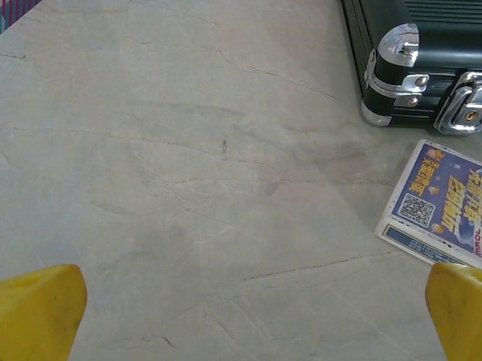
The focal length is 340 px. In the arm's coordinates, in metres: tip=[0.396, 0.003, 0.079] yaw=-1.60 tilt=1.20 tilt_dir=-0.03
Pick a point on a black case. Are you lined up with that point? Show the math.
Black case: at (440, 16)
Going straight down, the gripper lands at: (252, 343)
Gap right in the picture ≈ 0.098 m
Gap up in the picture ≈ 0.136 m
Picture right, in the arm's axes = (cos(yaw), sin(yaw)) = (cos(-1.60), sin(-1.60)) = (-0.029, -1.000)
Picture up, in the arm's axes = (-sin(yaw), cos(yaw)) = (1.000, -0.029)
Move = gap right × picture right + gap up × picture up = 0.098 × (-0.029, -1.000) + 0.136 × (1.000, -0.029) = (0.133, -0.102) m
Goal = tip + move = (0.396, 0.003) + (0.133, -0.102) = (0.529, -0.099) m
Distance to move = √(0.133² + (-0.102)²) = 0.168 m
Lined up (within 0.02 m)? 0.168 ≥ 0.02, so no
